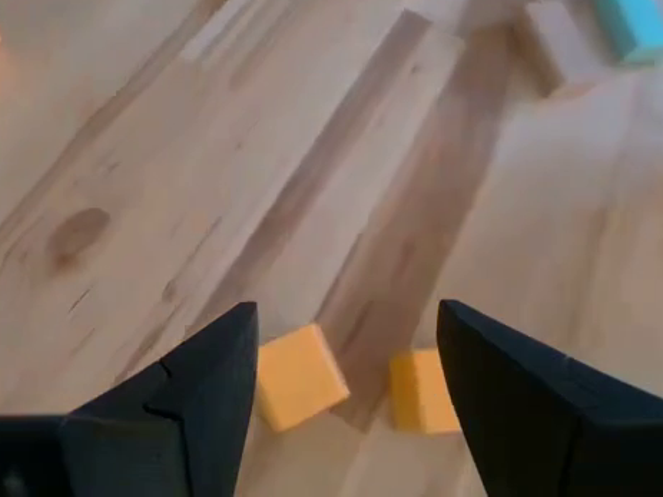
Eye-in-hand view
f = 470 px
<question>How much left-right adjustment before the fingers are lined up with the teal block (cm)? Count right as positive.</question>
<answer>+19.3</answer>
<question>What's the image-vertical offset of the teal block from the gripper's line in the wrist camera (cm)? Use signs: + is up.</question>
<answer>+8.5</answer>
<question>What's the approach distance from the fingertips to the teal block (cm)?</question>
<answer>22.5</answer>
